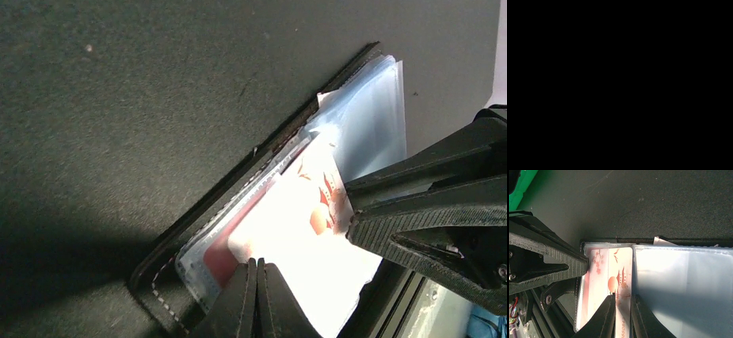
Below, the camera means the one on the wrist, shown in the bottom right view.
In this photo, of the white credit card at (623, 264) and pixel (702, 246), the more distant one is the white credit card at (623, 264).
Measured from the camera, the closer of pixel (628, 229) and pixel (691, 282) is pixel (691, 282).
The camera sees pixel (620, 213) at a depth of 4.5 inches.
